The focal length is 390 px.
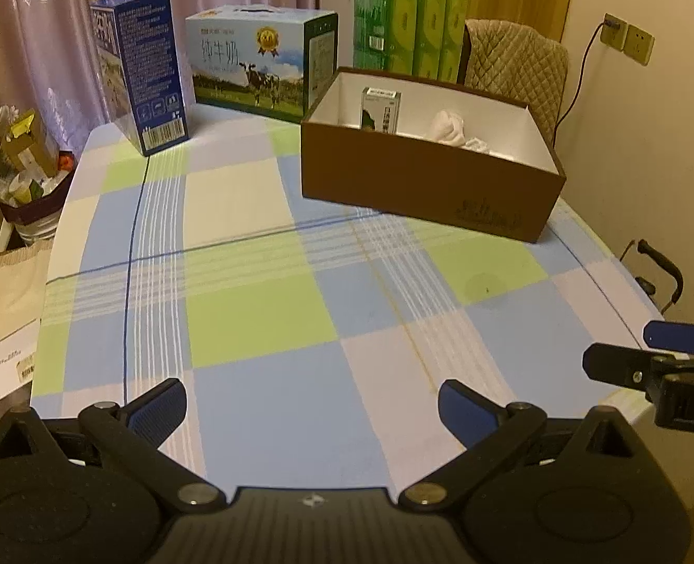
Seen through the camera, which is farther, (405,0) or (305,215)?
(405,0)

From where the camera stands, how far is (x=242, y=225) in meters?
0.489

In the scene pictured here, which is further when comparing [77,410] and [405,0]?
[405,0]

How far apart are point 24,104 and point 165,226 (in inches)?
56.70

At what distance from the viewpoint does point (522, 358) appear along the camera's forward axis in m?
0.382

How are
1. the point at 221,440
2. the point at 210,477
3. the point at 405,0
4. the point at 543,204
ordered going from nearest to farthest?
the point at 210,477, the point at 221,440, the point at 543,204, the point at 405,0

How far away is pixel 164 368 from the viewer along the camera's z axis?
1.131ft

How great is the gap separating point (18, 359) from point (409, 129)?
746 millimetres

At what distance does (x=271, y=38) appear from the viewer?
56.4 cm

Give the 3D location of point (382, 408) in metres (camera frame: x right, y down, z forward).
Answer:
(0.033, 0.114, 0.338)

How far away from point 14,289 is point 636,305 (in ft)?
4.113

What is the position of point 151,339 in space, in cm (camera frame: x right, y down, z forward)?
(-20.2, 5.9, 36.6)

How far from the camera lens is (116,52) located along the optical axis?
45.4cm

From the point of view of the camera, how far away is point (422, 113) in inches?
25.22

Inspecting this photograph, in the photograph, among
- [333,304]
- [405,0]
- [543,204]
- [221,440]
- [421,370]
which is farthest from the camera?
[405,0]

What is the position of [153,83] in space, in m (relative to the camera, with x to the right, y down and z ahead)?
(-0.303, -0.322, 0.507)

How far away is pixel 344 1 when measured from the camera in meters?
1.088

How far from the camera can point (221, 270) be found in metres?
0.438

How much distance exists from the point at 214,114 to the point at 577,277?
2.314ft

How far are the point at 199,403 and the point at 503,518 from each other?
1.069 feet

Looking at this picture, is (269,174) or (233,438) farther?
(269,174)

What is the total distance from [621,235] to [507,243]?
70.8 centimetres

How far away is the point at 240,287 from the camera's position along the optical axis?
1.385 ft
